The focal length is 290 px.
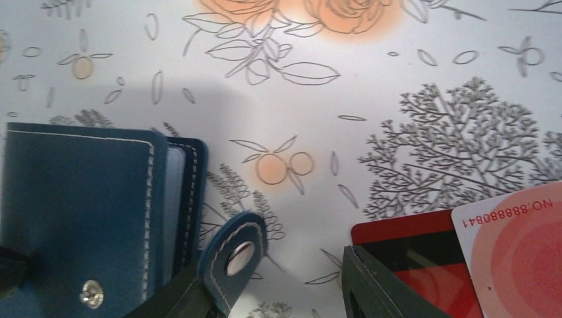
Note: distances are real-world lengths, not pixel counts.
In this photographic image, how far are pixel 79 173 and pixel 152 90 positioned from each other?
41 mm

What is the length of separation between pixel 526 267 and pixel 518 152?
0.120ft

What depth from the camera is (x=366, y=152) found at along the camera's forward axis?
0.320 ft

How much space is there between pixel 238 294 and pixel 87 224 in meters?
0.052

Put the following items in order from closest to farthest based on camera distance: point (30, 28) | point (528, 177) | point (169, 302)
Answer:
point (169, 302) < point (528, 177) < point (30, 28)

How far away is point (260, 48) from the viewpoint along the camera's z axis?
0.105 metres

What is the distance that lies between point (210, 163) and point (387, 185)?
0.063 metres

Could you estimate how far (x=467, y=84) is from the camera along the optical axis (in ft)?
0.308

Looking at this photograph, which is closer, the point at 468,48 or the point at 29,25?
the point at 468,48

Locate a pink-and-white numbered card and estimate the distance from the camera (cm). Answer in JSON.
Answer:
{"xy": [523, 259], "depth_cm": 8.9}

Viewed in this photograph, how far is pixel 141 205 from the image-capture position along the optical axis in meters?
0.079

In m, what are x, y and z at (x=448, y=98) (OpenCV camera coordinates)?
(0.056, -0.021, 0.095)

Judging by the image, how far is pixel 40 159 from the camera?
0.094 meters

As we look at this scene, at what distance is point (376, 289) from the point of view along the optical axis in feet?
0.213

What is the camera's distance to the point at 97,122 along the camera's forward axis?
0.113 metres

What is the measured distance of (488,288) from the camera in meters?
0.090

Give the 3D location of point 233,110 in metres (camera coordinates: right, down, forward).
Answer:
(-0.018, -0.019, 0.105)

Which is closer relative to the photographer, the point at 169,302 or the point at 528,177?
the point at 169,302
